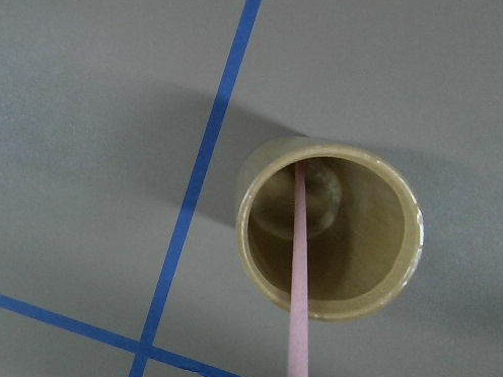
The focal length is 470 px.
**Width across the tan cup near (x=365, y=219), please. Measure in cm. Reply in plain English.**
In reality, the tan cup near (x=365, y=219) is 8.1 centimeters wide.

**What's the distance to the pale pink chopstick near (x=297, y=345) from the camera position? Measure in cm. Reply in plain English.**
The pale pink chopstick near (x=297, y=345) sits 19.0 centimeters from the camera.

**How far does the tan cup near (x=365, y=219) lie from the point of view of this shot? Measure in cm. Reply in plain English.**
The depth of the tan cup near (x=365, y=219) is 27.0 centimeters.

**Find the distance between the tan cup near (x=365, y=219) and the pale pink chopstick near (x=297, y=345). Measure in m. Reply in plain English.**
The pale pink chopstick near (x=297, y=345) lies at a distance from the tan cup near (x=365, y=219) of about 0.108 meters.

